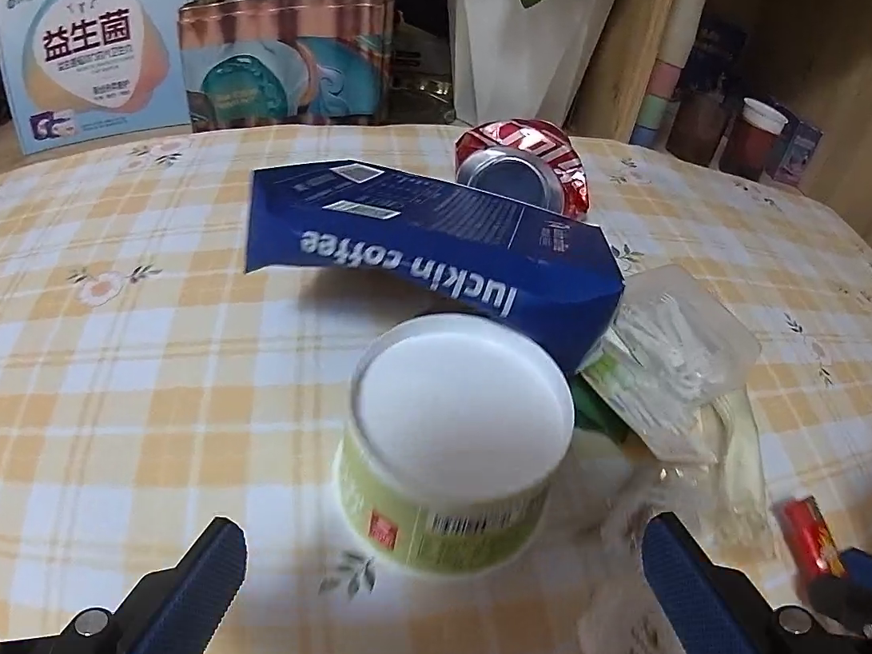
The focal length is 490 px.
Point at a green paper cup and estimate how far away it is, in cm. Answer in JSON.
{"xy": [459, 432], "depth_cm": 14.7}
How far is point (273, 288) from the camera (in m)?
0.247
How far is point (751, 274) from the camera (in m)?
0.332
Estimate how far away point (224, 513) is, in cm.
16.7
